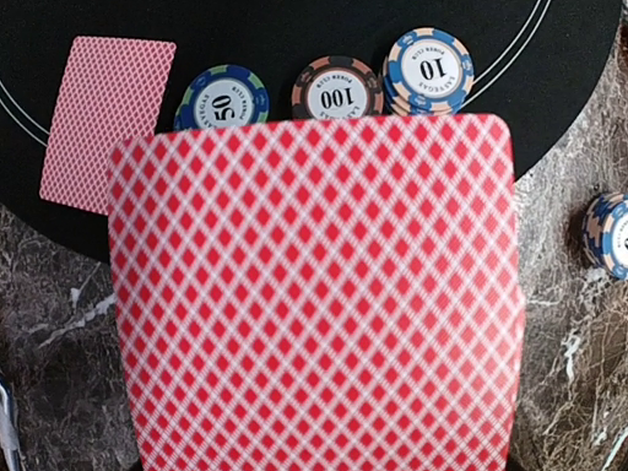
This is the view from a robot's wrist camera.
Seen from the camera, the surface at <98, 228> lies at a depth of 19.9 cm.
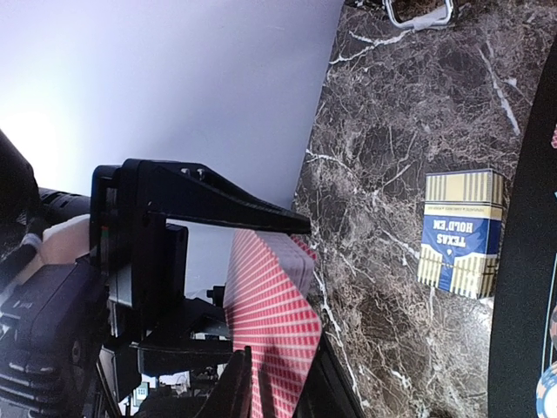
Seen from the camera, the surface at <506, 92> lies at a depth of 16.2 cm.
